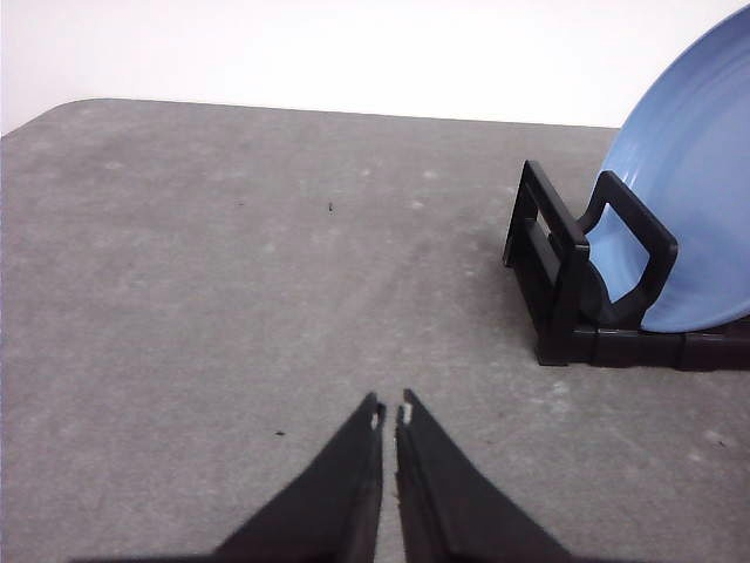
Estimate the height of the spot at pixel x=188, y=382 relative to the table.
0.000 metres.
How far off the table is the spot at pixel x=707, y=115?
0.116 metres.
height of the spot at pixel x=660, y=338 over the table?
0.021 metres.
